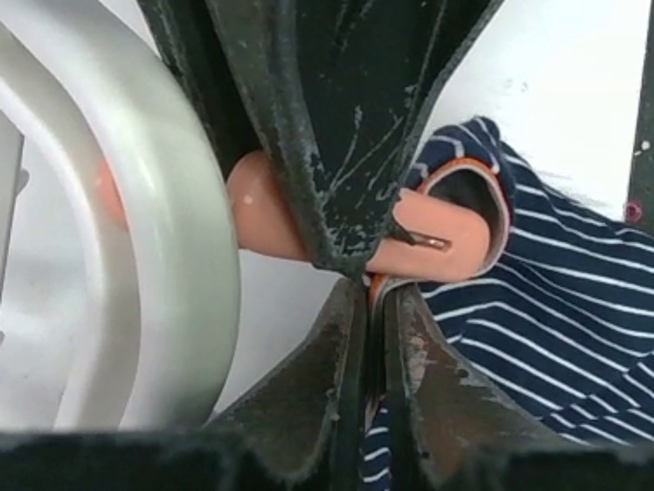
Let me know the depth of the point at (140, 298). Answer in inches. 3.5 in
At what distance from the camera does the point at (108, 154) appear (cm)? 8.7 cm
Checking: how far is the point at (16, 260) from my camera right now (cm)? 32.2 cm
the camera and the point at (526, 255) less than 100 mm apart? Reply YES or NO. NO
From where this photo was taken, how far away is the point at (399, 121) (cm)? 10.4 cm
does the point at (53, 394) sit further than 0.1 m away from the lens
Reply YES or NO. YES
